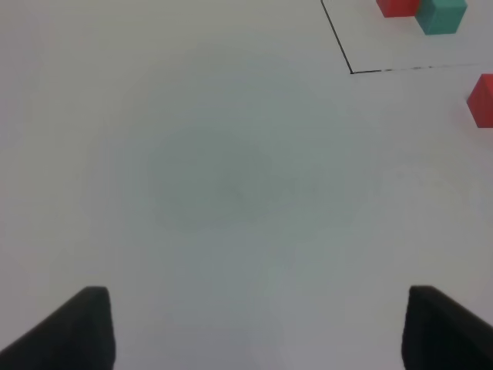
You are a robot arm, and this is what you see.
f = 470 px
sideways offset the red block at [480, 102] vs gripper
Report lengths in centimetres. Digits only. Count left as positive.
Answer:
-23
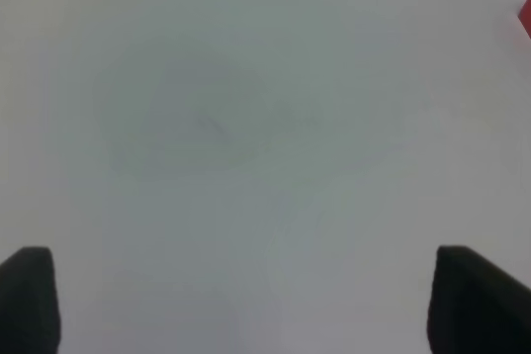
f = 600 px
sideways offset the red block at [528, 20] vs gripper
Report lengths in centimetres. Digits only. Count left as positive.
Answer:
-23
